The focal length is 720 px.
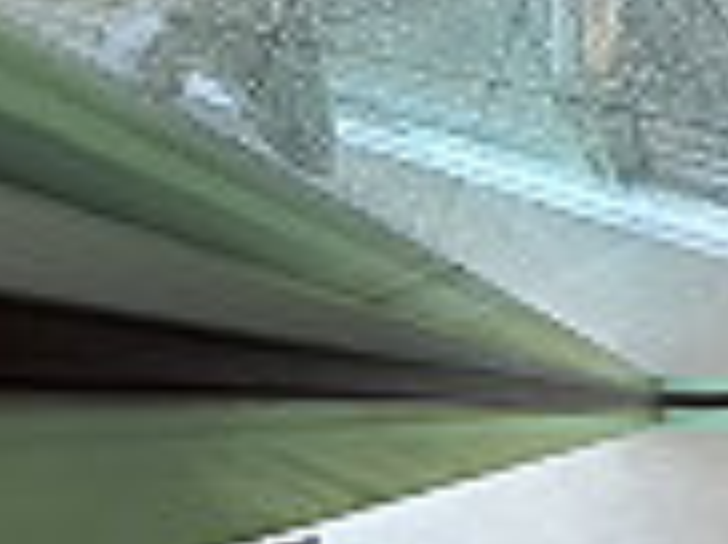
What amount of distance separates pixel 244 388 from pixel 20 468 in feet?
0.177

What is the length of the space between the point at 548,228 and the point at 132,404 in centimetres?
117.1

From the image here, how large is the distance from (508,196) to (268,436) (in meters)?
1.155

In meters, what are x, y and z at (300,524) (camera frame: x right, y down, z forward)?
(-0.015, 0.060, 0.179)

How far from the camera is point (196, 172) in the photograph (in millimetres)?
149

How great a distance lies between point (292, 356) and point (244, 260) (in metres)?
0.027

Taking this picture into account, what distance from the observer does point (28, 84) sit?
115 mm

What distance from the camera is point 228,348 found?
0.155 m

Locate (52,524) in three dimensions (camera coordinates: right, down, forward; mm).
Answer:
(-44, 36, 113)

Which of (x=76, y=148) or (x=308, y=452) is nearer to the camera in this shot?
(x=76, y=148)

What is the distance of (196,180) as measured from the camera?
14.8 centimetres

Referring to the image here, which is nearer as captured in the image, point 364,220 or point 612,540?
point 364,220

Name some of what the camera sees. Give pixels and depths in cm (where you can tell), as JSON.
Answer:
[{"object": "dark groove", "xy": [76, 340], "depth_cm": 12.2}, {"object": "shiny pale strip", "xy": [476, 156]}]

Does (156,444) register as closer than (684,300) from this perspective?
Yes

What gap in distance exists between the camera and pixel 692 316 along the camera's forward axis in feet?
3.602

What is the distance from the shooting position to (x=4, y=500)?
105 millimetres

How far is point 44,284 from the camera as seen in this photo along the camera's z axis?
11.7cm

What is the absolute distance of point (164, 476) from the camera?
0.443ft
